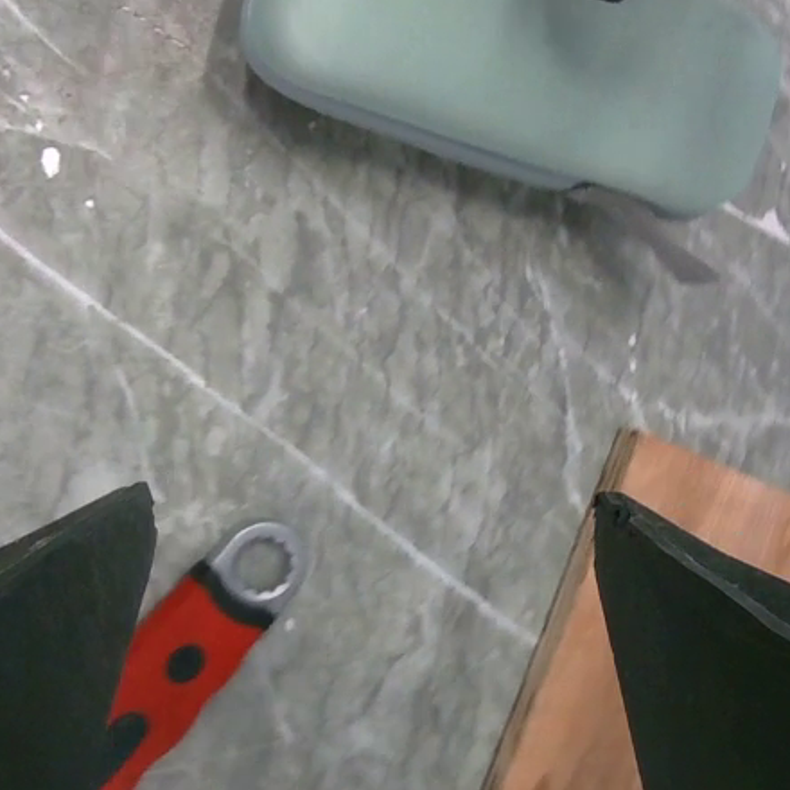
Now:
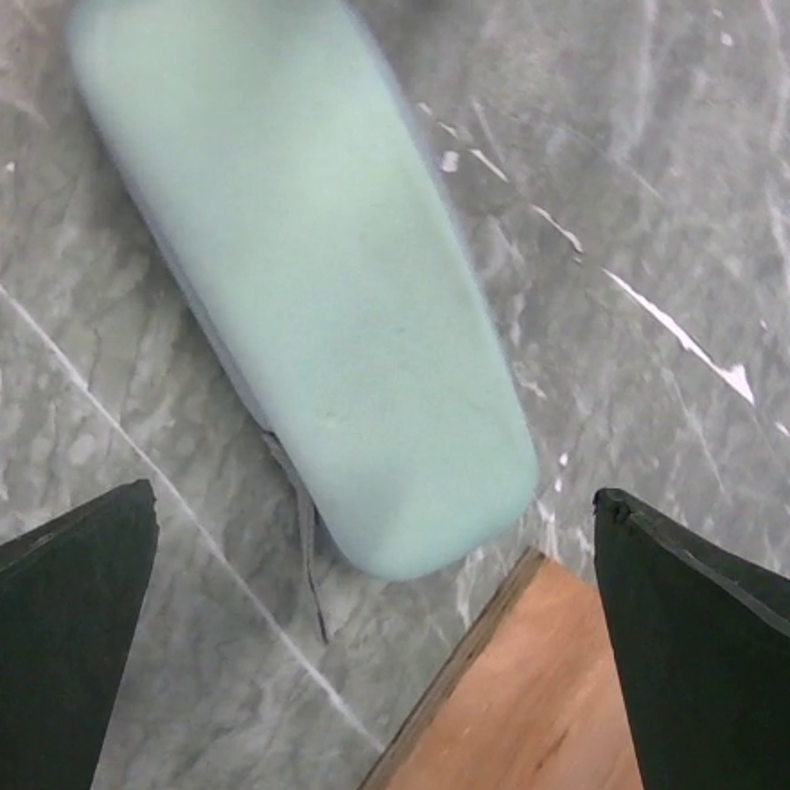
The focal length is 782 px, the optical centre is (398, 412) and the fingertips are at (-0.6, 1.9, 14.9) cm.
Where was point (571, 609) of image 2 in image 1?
[672, 475]
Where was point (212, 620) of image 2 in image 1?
[363, 562]
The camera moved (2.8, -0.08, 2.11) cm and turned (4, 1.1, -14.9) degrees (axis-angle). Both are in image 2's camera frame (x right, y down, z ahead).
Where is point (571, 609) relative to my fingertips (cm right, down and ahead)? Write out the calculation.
Same point in image 1: (672, 475)
Lens distortion: small
Without the rotation = (672, 475) rotated by (-4, -1.1, 14.9) degrees = (626, 596)
Shift in x = 626 − 571 = 55 px
Pixels from centre = 626 − 398 = 228 px
Depth = (focal length × move right − pixels from centre × move ahead) / shift = (782 × 2.8 − 228 × 2.11) / 55 = (2189.6 − 481.08) / 55 = 1708.52 / 55 = 31.1 cm
Right of the camera = (x − centre x) × depth / focal length = (571 − 398) × 31.1 / 782 = 6.9 cm
Down from the camera = (y − centre y) × depth / focal length = (609 − 412) × 31.1 / 782 = 7.8 cm
Offset = (right, down, depth) − fingertips = (6.9, 7.8, 31.1) − (-0.6, 1.9, 14.9) = (7.5, 5.9, 16.2) cm
If I closed now, would that point be between the fingertips? no
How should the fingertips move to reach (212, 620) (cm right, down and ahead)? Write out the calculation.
Same point in image 1: (363, 562)
Lens distortion: small
Without the rotation = (363, 562) rotated by (-4, -1.1, 14.9) degrees = (302, 603)
Shift in x = 302 − 212 = 90 px
Pixels from centre = 302 − 398 = -96 px
Depth = (focal length × move right − pixels from centre × move ahead) / shift = (782 × 2.8 − (-96) × 2.11) / 90 = (2189.6 − (-202.56)) / 90 = 2392.16 / 90 = 26.6 cm
Right of the camera = (x − centre x) × depth / focal length = (212 − 398) × 26.6 / 782 = -6.3 cm
Down from the camera = (y − centre y) × depth / focal length = (620 − 412) × 26.6 / 782 = 7.1 cm
Offset = (right, down, depth) − fingertips = (-6.3, 7.1, 26.6) − (-0.6, 1.9, 14.9) = (-5.7, 5.2, 11.7) cm
If I closed now, would that point be between the fingertips? no
